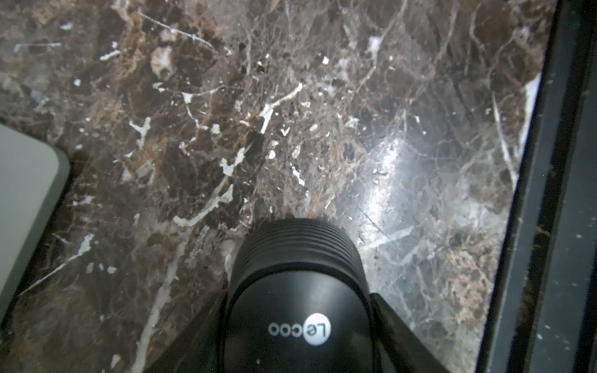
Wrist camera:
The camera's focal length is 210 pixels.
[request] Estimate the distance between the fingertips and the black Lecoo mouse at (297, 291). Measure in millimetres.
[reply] 29
